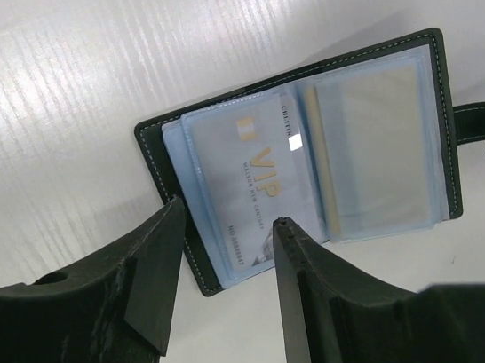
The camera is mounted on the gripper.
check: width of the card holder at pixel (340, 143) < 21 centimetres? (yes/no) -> Yes
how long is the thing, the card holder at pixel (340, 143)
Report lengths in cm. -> 13.8 centimetres
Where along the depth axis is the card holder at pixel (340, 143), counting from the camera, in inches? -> 7.1 inches
